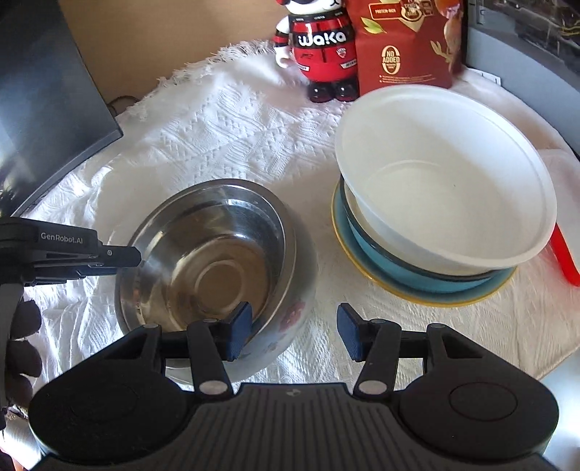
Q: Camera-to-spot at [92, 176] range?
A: Roughly 13.5 inches.
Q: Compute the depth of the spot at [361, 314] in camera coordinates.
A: Roughly 8.0 inches.
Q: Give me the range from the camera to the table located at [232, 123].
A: Roughly 15.1 inches.
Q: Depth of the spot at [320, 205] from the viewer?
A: Roughly 10.9 inches.
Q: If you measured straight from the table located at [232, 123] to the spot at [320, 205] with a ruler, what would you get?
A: Roughly 8.7 inches.
